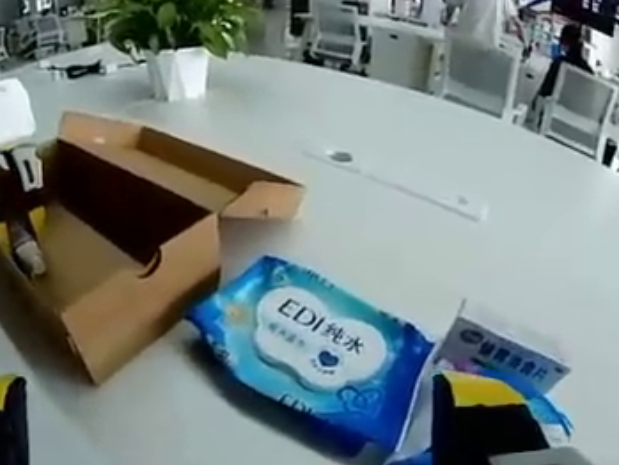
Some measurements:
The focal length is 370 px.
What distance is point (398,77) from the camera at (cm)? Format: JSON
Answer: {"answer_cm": 303.4}
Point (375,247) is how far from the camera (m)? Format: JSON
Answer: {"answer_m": 0.436}
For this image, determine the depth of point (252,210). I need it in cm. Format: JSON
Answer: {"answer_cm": 34.7}
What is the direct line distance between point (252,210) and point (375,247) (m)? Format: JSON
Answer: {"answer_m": 0.163}
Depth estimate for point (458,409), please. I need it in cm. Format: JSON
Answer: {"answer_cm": 8.8}
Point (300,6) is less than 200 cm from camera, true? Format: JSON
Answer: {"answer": false}
